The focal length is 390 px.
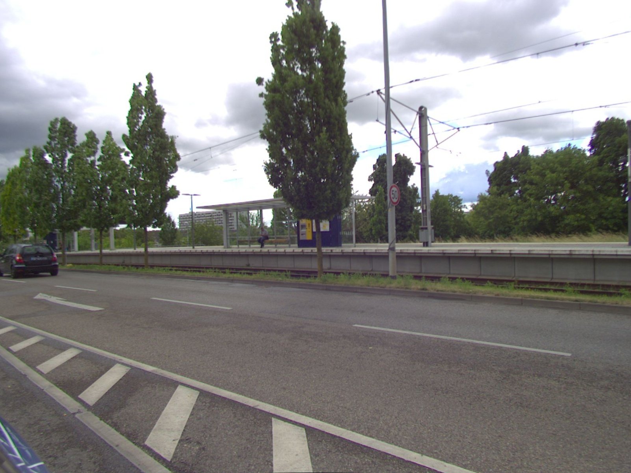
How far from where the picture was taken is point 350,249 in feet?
65.8

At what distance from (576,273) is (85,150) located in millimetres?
29919

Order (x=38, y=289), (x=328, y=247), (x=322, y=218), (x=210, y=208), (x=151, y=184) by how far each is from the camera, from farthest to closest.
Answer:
(x=210, y=208)
(x=328, y=247)
(x=151, y=184)
(x=38, y=289)
(x=322, y=218)

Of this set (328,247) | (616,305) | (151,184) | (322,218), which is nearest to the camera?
(616,305)

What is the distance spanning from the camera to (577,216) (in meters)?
30.9

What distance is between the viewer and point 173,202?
66.3 ft

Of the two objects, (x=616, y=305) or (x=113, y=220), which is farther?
(x=113, y=220)

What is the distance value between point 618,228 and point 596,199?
2.87m

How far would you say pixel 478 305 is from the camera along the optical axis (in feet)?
26.9

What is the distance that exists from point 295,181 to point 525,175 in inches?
1227

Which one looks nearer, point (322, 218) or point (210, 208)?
point (322, 218)

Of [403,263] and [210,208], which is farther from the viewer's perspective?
[210,208]

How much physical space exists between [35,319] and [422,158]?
51.9ft

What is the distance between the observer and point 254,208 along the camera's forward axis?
84.7 feet

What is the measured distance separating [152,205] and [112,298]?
9.09m

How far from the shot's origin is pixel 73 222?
2568 centimetres

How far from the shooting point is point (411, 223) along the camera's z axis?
4428cm

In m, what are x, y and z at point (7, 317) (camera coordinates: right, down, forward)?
(-6.48, 1.67, 8.28)

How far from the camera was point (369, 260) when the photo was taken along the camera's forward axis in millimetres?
18133

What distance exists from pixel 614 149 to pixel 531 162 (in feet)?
19.6

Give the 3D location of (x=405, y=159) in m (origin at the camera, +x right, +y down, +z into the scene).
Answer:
(10.20, -8.46, 44.66)

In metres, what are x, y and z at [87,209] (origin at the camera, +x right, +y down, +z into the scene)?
(-13.44, -1.55, 23.20)

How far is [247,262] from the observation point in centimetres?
2325
